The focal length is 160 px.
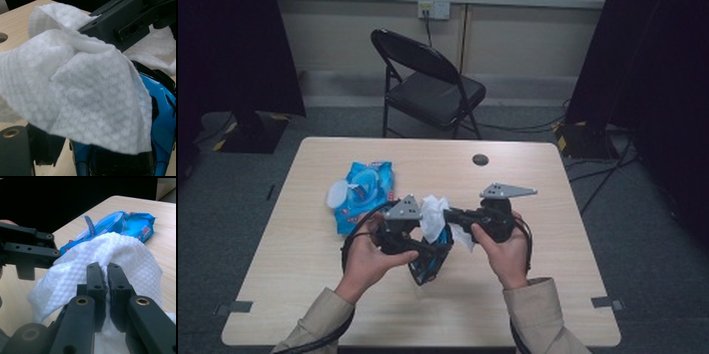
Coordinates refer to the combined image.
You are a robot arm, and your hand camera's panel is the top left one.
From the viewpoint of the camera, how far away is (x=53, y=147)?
2.80 inches

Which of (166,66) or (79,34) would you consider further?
(166,66)

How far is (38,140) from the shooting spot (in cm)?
6.8

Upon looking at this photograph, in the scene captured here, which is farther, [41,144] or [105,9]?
[105,9]

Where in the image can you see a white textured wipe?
[72, 91]

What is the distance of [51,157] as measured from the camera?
0.069 metres

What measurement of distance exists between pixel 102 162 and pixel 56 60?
0.052 metres

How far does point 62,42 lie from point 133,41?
0.038 m

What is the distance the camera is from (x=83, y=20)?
8.3 centimetres

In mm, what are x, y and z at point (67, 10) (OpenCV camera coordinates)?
(-10, -39, 82)

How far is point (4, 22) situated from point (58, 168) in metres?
0.396

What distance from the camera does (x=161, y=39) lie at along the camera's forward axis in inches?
4.08

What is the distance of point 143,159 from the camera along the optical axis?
2.87 inches

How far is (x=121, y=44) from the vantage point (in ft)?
0.276

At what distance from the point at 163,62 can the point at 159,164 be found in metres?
0.064

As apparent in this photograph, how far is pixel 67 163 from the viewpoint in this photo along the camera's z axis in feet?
0.674

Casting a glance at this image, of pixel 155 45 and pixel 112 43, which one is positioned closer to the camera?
pixel 112 43

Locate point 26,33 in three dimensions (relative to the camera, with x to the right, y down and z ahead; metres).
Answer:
(-0.148, -0.132, 0.401)
